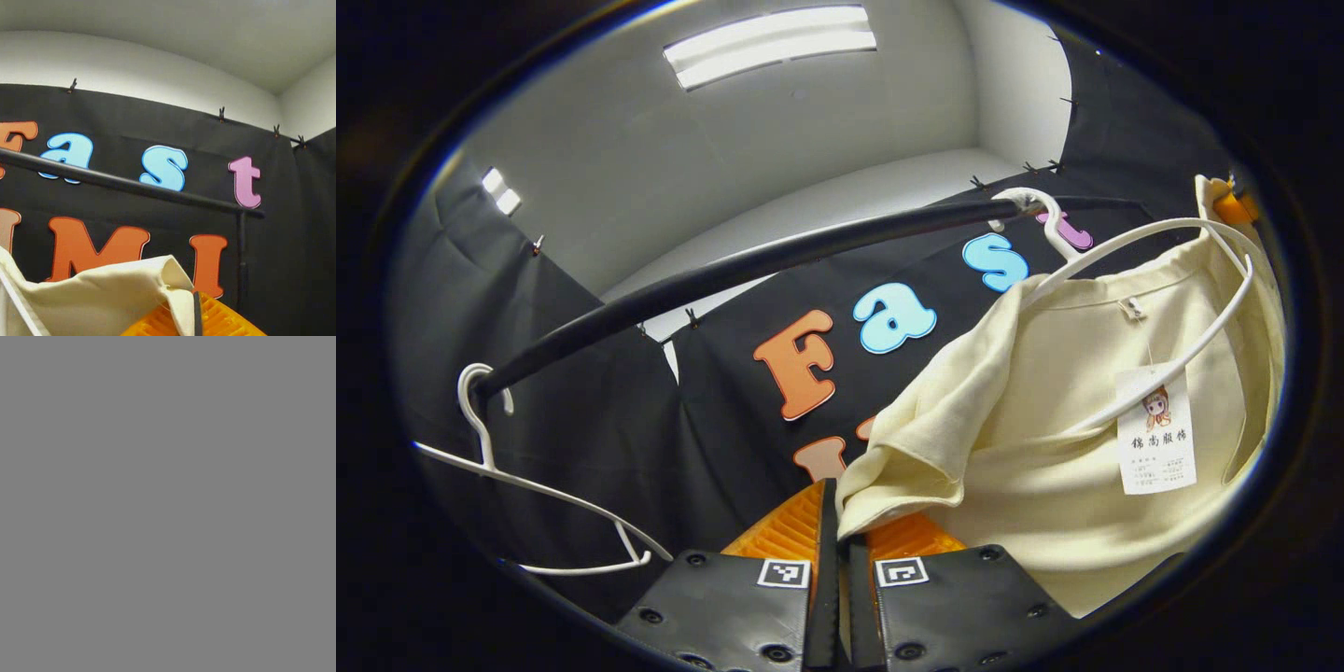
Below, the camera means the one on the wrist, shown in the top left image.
Query: What is the distance between the camera and the spot at pixel [219, 162]? No need to be exact.
Result: About 1117 mm.
Query: distance from camera to the spot at pixel [196, 238]? No need to be exact.
Result: Roughly 872 mm.
Query: Please tell me the depth of the spot at pixel [117, 241] as seen from the camera. No need to be exact.
Result: That's 786 mm.
Query: Tell me the distance from the camera to the spot at pixel [325, 162]. No need to be exact.
Result: The depth is 1181 mm.
